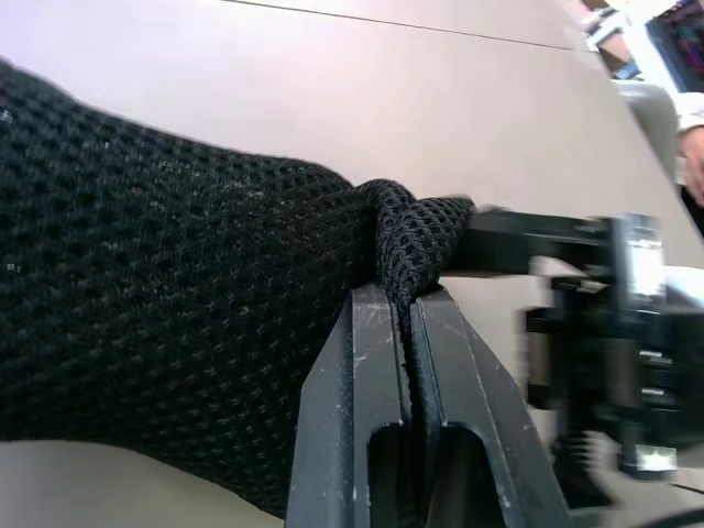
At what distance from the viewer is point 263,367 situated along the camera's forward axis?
0.080 metres

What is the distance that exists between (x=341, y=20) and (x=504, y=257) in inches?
8.03

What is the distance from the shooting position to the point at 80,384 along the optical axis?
7.0 centimetres

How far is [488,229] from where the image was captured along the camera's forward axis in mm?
111

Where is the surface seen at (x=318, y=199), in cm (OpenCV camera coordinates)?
(-0.8, -1.4, 9.6)

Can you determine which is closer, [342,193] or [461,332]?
[461,332]

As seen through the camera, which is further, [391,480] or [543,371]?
[543,371]

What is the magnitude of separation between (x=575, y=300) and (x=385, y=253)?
0.230ft

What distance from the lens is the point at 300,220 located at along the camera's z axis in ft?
0.297

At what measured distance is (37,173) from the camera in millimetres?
74

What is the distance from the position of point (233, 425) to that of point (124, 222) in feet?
0.140

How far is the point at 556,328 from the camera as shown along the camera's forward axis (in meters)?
0.126

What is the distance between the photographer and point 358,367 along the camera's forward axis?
61 mm

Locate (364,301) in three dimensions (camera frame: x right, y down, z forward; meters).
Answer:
(0.002, 0.006, 0.072)

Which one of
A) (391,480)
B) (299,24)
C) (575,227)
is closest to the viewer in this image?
(391,480)

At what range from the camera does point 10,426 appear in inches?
2.80
